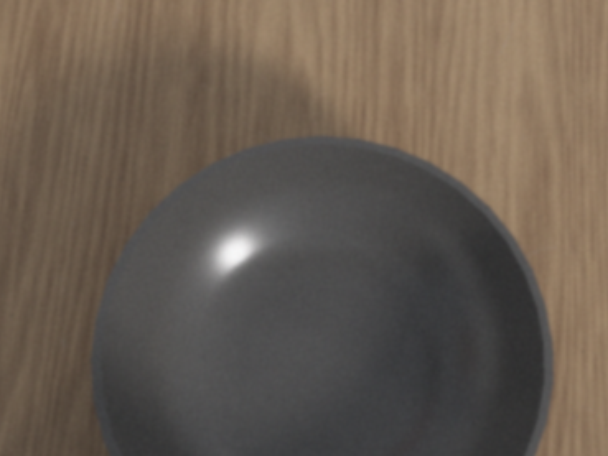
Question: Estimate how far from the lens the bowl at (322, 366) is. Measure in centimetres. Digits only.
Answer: 32.9

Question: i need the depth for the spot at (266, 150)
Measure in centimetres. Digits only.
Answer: 31.5

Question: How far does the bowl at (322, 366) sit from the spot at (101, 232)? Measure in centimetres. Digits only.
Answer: 9.0

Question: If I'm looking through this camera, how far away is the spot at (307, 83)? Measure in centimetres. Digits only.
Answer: 36.3

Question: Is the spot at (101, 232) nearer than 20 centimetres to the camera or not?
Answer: Nope

